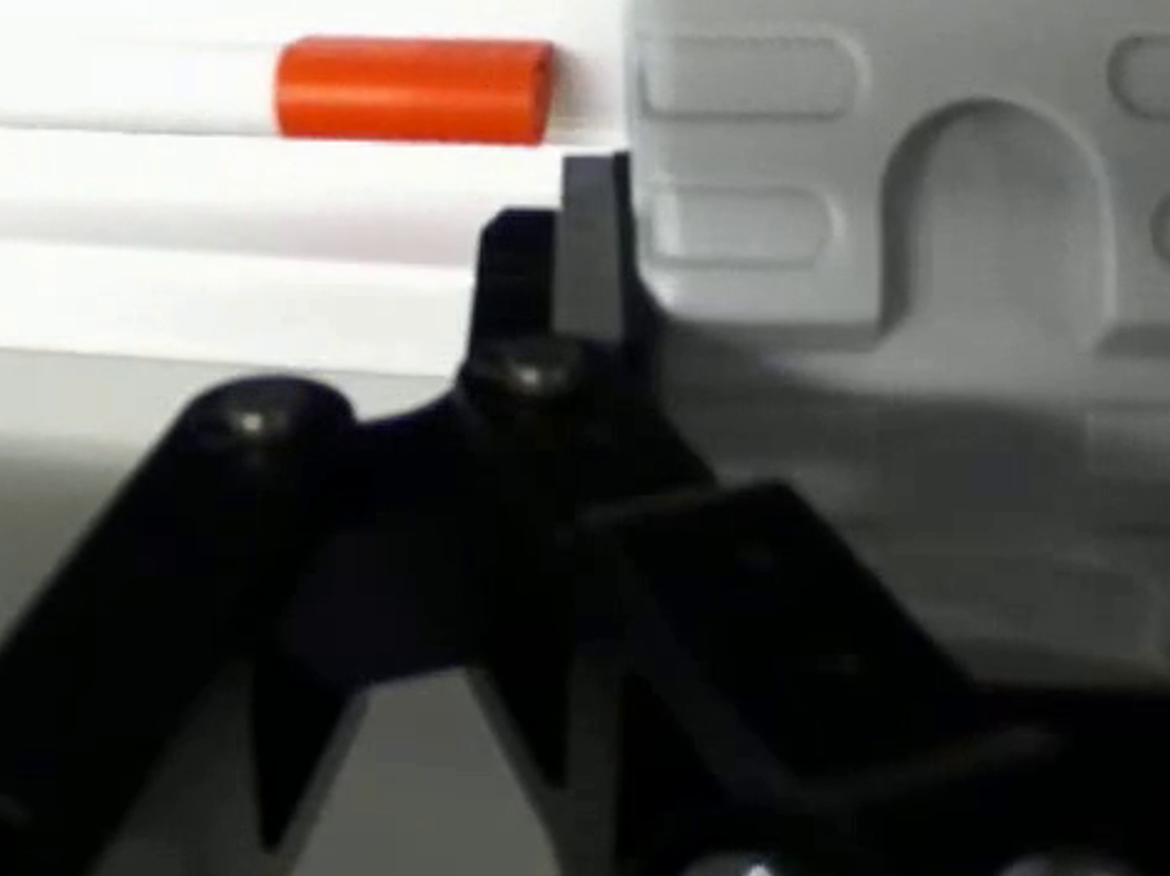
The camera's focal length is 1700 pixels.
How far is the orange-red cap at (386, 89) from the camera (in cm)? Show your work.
Real span: about 4.5 cm
Opposite edges: (272, 86), (556, 94)
Span in pixels = sqrt((556 - 272)^2 + (94 - 86)^2) = 284 px
Depth = focal length * real span / span in pixels = 1700 * 4.5 / 284 = 26.9 cm
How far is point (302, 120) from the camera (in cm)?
27.1
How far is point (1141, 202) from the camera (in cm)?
14.7
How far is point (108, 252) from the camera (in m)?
0.292
